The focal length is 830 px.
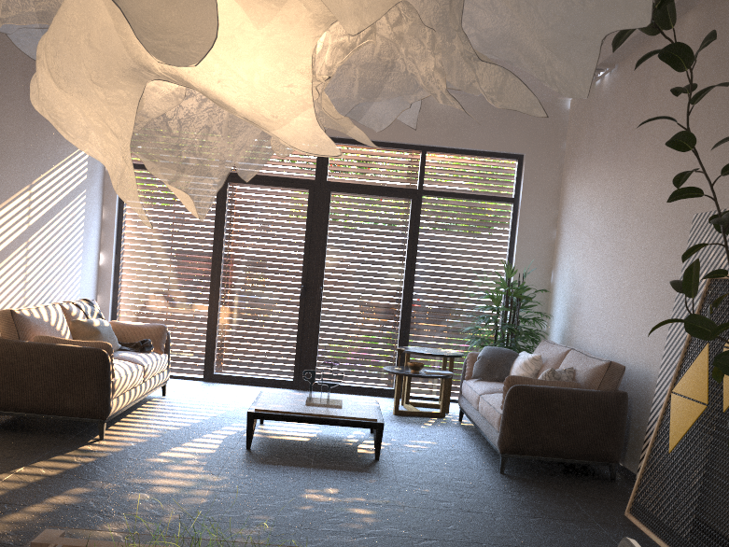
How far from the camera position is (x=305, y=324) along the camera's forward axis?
9.54m

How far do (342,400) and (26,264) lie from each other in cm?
300

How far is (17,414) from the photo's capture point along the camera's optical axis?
6.05 m

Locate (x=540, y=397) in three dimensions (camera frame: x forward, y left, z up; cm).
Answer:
(611, -131, -92)

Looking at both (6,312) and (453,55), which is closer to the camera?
(453,55)

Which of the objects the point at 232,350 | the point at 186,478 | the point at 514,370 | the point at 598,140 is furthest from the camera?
the point at 232,350

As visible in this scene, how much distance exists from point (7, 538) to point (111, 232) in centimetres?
590

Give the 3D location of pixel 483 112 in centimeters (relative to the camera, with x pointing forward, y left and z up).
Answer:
(948, -134, 180)

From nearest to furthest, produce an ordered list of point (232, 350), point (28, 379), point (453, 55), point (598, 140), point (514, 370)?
point (453, 55), point (28, 379), point (514, 370), point (598, 140), point (232, 350)

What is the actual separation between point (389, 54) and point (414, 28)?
16cm

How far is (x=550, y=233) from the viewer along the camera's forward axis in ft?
31.2

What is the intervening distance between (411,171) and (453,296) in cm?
152

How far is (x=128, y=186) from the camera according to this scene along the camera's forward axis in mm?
1037

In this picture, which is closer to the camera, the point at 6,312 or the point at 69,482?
the point at 69,482

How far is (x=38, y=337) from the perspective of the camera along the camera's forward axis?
6.13m

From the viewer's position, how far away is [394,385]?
9.56m

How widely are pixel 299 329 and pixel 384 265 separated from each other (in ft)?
4.05

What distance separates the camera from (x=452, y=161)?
380 inches

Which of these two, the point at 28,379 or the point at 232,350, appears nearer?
the point at 28,379

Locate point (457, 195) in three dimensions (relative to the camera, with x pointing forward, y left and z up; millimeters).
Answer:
(9588, -1068, 886)

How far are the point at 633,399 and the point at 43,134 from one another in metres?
5.53

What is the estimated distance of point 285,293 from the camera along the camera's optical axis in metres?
9.60

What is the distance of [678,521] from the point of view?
5011 mm
